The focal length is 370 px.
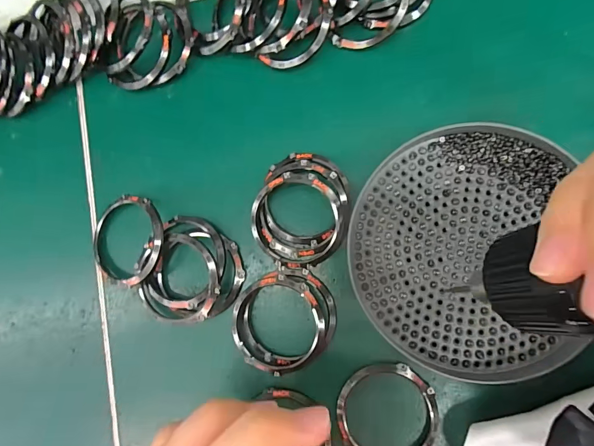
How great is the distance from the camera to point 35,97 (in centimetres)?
21.0

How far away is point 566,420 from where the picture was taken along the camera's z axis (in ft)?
0.441

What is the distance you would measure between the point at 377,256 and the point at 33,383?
19.9 centimetres

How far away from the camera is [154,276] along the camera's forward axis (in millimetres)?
197

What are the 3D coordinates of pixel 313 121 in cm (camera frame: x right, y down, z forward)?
(0.9, -5.6, 20.6)

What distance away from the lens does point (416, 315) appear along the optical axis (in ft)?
0.585

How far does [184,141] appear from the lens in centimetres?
20.9

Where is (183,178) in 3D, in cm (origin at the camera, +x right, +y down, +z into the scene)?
(-6.3, -2.5, 20.6)

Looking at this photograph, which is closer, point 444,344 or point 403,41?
point 444,344

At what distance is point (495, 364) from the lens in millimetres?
172

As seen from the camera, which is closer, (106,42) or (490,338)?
(490,338)

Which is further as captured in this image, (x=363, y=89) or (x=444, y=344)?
(x=363, y=89)

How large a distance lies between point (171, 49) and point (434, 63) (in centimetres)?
14.1

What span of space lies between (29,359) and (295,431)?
175 mm

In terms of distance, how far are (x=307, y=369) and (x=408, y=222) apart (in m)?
0.090

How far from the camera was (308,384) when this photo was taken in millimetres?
188

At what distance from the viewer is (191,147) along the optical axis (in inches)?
8.20

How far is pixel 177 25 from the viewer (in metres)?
0.202

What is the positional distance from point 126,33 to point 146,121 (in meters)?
0.052

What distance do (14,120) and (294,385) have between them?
219 mm

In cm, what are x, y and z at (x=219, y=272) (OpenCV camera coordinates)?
(-3.9, 2.5, 18.9)
